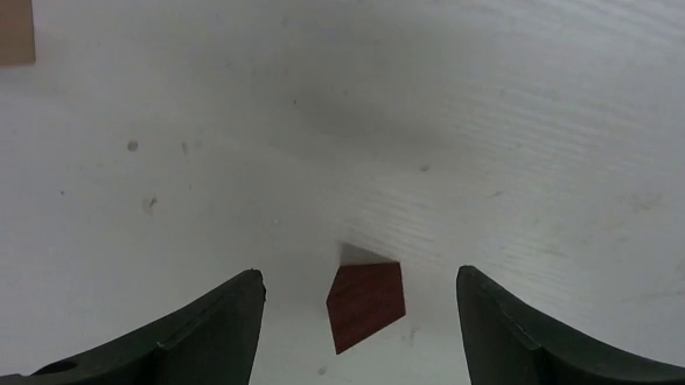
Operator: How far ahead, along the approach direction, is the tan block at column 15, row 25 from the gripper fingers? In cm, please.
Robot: approx. 9.1 cm
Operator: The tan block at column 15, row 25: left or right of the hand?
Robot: left
